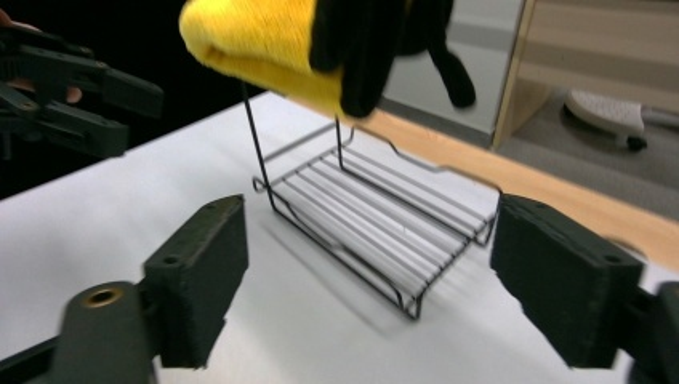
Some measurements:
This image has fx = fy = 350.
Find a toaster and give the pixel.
I can't find the toaster in this picture.
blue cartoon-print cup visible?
no
